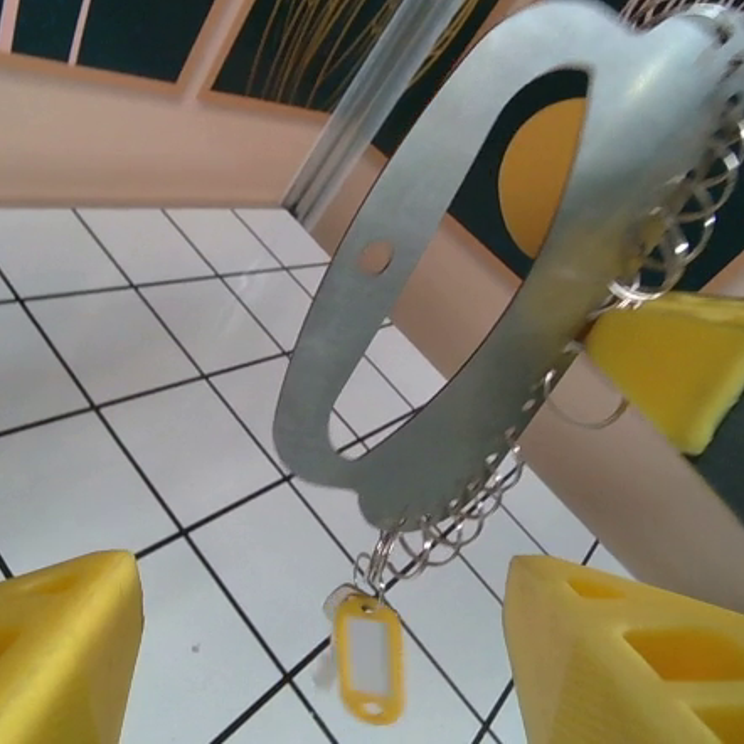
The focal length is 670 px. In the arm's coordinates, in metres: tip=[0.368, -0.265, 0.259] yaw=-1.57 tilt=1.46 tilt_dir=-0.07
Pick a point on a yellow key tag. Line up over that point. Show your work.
Yellow key tag: pixel (367, 630)
Where the gripper would land: below the image
Error right in the image ≈ 0.179 m
Error up in the image ≈ 0.184 m
Image right, in the arm's axes = (cos(yaw), sin(yaw)) = (cos(-1.57), sin(-1.57)) = (0.001, -1.000)
Image up, in the arm's axes = (-sin(yaw), cos(yaw)) = (1.000, 0.001)
Move = error right * image right + error up * image up = 0.179 * (0.001, -1.000) + 0.184 * (1.000, 0.001) = (0.184, -0.179) m
New position = tip + move = (0.368, -0.265) + (0.184, -0.179) = (0.552, -0.444) m
Distance to move = sqrt(0.184^2 + (-0.179)^2) = 0.257 m
Lined up before the move (within 0.02 m)? 0.257 >= 0.02, so no
